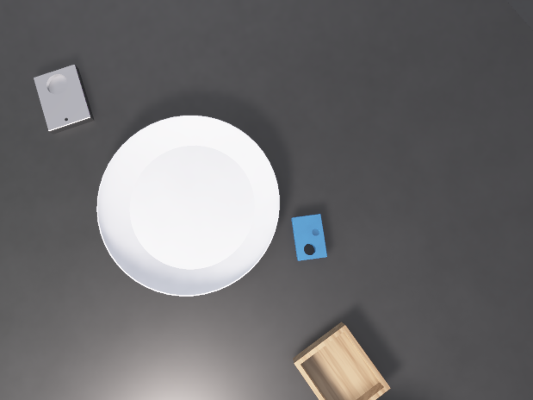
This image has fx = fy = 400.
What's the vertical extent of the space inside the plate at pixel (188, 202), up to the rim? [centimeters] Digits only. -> 3
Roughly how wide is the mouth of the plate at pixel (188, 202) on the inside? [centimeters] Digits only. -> 25
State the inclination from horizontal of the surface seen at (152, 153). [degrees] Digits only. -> 30
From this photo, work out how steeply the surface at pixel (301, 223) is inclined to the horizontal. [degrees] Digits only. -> 0
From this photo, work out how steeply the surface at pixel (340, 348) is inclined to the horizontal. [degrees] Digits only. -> 0
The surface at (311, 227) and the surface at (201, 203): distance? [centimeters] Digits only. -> 16
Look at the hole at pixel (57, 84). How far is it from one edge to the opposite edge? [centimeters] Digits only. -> 3
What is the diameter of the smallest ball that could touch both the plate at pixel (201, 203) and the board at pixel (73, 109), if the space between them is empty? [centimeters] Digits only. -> 8
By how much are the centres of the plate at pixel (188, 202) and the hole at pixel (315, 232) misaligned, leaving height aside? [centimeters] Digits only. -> 18
